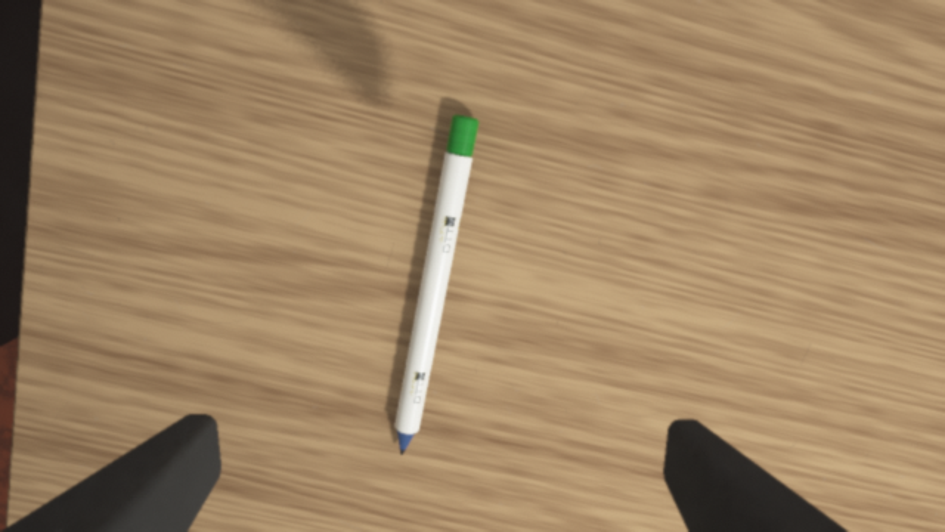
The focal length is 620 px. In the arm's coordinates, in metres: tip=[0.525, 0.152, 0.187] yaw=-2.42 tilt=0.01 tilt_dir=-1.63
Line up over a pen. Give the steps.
Pen: pixel (436, 275)
Going straight down, the gripper lands at: (452, 294)
Gap right in the image ≈ -0.006 m
Gap up in the image ≈ 0.011 m
Image right, in the arm's axes = (cos(yaw), sin(yaw)) = (cos(-2.42), sin(-2.42)) = (-0.751, -0.661)
Image up, in the arm's axes = (-sin(yaw), cos(yaw)) = (0.661, -0.751)
Move = gap right × image right + gap up × image up = -0.006 × (-0.751, -0.661) + 0.011 × (0.661, -0.751) = (0.012, -0.004) m
Goal = tip + move = (0.525, 0.152) + (0.012, -0.004) = (0.537, 0.148) m
Distance to move = √(0.012² + (-0.004)²) = 0.013 m
Already lined up (within 0.02 m)? 0.013 < 0.02, so yes
